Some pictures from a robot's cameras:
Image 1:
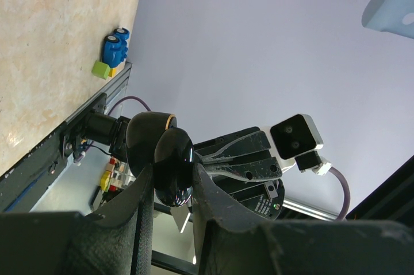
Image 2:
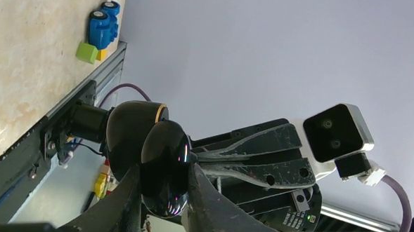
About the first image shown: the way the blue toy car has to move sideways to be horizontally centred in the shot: right.
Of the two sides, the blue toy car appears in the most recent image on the left.
